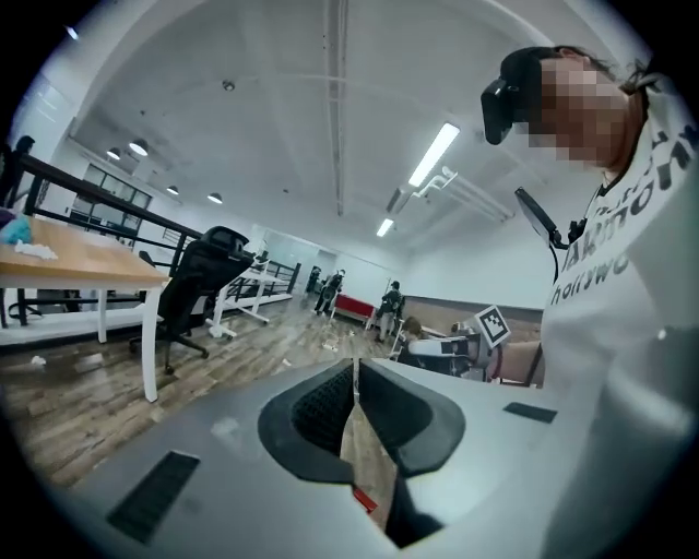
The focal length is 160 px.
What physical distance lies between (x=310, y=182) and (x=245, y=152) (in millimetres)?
1977

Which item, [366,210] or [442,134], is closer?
[442,134]

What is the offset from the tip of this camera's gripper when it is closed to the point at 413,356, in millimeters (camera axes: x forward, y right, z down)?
(163, 103, 90)

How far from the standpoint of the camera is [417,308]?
407.0 centimetres

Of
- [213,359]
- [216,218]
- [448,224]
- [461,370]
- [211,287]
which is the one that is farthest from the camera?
[216,218]

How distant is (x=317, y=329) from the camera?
325.9 cm

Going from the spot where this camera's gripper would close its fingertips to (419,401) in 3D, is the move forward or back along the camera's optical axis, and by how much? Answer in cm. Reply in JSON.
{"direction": "back", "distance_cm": 5.0}

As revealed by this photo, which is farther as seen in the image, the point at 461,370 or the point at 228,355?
the point at 228,355

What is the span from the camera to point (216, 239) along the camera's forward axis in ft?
2.585

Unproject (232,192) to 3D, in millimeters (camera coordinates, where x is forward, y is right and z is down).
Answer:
(4880, -4435, -3143)

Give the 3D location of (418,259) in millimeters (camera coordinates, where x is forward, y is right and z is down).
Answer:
(4986, 2099, -585)

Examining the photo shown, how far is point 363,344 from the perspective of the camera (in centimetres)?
329.9

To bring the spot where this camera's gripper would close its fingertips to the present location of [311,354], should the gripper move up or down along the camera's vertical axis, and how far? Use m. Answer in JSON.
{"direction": "down", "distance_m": 0.987}

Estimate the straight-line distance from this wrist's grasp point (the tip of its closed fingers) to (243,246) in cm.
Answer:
109.9

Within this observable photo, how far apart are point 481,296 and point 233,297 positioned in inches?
164.63

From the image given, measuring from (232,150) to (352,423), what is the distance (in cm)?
594.0

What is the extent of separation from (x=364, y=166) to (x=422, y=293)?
10.804ft

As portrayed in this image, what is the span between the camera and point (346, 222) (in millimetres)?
5554

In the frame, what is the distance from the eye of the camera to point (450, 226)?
3.526 m

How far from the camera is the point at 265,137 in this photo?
2.677 metres

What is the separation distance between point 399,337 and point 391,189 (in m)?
3.238

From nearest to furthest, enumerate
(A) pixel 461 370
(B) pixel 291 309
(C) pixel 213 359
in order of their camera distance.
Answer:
(A) pixel 461 370
(C) pixel 213 359
(B) pixel 291 309

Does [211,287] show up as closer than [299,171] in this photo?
Yes

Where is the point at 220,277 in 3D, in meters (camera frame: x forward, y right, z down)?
(0.939, -0.895, 0.001)

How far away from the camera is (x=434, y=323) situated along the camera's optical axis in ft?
10.336

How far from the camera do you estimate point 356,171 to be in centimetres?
325.6

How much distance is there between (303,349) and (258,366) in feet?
2.673
